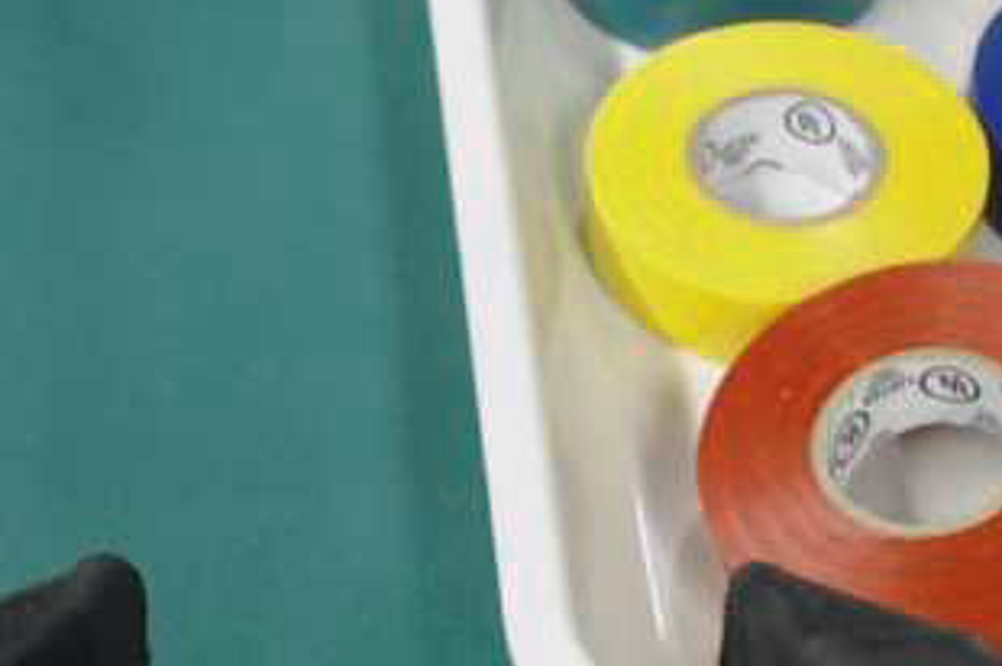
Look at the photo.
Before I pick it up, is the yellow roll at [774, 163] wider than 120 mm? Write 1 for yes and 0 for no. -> 0
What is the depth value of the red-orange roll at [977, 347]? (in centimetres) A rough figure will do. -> 34 cm
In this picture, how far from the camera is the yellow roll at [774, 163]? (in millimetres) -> 411 mm
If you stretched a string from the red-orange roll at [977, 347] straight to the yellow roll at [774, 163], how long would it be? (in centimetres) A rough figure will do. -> 8 cm
